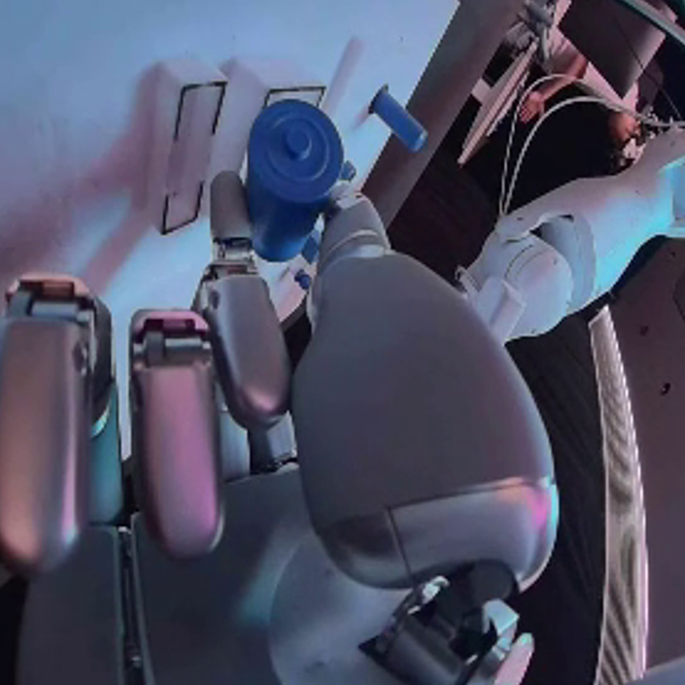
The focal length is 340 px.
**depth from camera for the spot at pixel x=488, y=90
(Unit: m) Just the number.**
1.324

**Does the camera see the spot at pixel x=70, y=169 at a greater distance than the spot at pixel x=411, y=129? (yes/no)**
no

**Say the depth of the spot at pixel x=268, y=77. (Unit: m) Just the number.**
0.103

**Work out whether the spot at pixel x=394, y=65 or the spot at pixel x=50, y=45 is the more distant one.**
spot at pixel x=394, y=65

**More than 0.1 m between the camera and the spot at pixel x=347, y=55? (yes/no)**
yes

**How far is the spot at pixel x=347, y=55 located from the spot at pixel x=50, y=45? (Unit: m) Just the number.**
0.149

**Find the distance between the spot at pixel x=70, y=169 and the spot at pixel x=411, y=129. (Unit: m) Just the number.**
0.201

